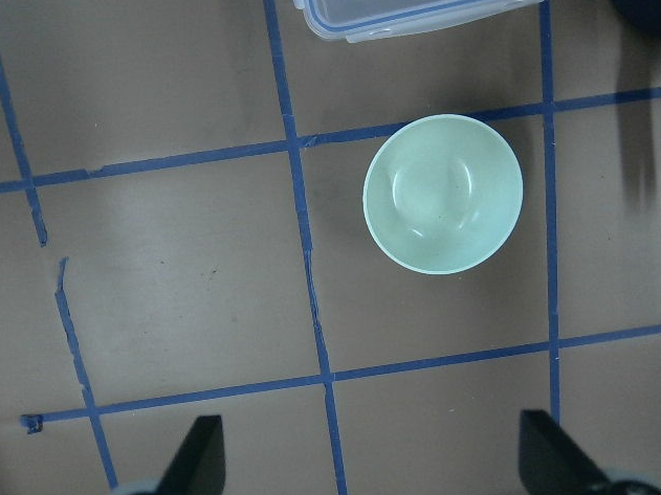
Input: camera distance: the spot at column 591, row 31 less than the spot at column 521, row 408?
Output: yes
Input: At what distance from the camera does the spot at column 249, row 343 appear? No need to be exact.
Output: about 49 centimetres
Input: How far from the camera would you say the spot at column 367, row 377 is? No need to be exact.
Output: about 50 centimetres
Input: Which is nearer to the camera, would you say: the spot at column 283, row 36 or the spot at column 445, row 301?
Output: the spot at column 283, row 36
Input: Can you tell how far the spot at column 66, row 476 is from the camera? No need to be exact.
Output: about 52 centimetres
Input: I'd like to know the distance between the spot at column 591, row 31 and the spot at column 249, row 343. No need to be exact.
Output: about 43 centimetres
